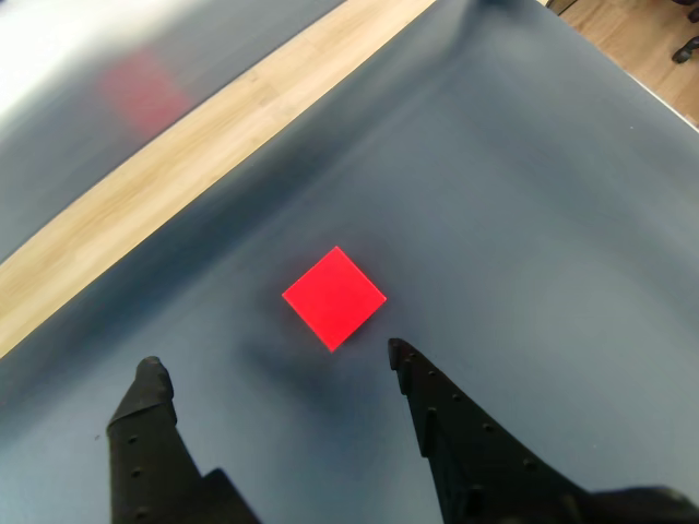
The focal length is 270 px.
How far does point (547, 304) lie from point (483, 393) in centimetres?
6.3

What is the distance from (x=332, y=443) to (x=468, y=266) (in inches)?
4.84

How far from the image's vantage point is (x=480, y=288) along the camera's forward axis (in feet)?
0.508

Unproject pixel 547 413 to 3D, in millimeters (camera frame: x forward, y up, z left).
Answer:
(144, -82, -111)

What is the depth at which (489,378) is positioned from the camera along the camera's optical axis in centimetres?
14.8

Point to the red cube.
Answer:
(335, 298)

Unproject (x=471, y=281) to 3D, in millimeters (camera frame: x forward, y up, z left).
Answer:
(156, -11, -75)

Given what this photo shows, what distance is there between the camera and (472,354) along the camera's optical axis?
0.491ft

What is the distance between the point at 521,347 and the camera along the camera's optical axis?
0.150 m

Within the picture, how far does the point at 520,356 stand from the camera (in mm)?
149

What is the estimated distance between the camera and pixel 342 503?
139 mm

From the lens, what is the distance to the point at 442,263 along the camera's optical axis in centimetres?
15.7

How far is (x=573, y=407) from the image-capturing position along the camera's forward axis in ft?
0.474
